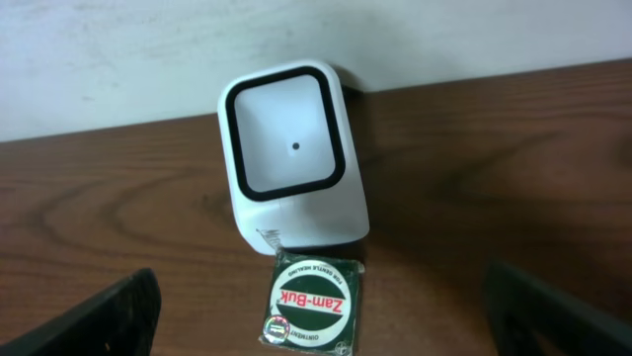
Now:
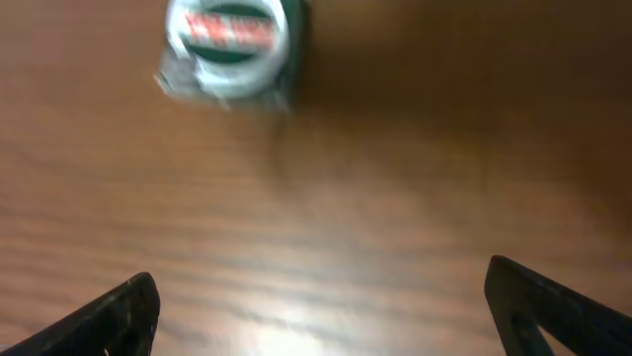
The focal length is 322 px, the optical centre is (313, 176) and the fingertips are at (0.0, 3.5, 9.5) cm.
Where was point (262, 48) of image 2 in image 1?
[334, 317]
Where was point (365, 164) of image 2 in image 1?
out of view
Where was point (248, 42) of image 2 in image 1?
[325, 312]
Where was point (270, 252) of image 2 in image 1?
out of view
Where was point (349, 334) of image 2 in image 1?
out of view
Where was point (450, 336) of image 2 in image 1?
out of view
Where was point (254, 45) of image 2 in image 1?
[329, 315]
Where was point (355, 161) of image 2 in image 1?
out of view
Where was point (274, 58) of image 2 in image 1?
[343, 324]
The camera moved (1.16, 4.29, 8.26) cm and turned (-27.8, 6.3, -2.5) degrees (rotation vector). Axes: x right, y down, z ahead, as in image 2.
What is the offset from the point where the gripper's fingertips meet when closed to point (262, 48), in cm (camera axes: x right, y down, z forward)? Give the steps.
Match in image 1: (334, 317)
Lens distortion: small
Corrected for the turn = (334, 317) rotated by (27.8, -6.3, 2.5) degrees = (295, 152)
Disparity in y = 152 - 48 = 104 px
Pixels from centre = 152 - 176 = -24 px
Depth = (focal length × move down - pixels from centre × move ahead) / disparity = (322 × 4.29 - (-24) × 8.26) / 104 = (1381.38 - (-198.24)) / 104 = 1579.62 / 104 = 15.2 cm
Right of the camera = (x - centre x) × depth / focal length = (262 - 313) × 15.2 / 322 = -2.4 cm
Down from the camera = (y - centre y) × depth / focal length = (48 - 176) × 15.2 / 322 = -6.0 cm
From the fingertips = (right, down, depth) - fingertips = (-2.4, -6.0, 15.2) - (0.0, 3.5, 9.5) = (-2.4, -9.5, 5.7) cm
If I closed now, would that point be between the fingertips? no
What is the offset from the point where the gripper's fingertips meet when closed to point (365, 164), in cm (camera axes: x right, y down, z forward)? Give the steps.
Match in image 1: out of view, so can't triangulate
Depth by eye ≈ 17.3 cm
Right of the camera = (x - centre x) × depth / focal length = (365 - 313) × 17.3 / 322 = 2.8 cm
Down from the camera = (y - centre y) × depth / focal length = (164 - 176) × 17.3 / 322 = -0.6 cm
From the fingertips = (right, down, depth) - fingertips = (2.8, -0.6, 17.3) - (0.0, 3.5, 9.5) = (2.8, -4.1, 7.8) cm
If I closed now, would that point be between the fingertips? no
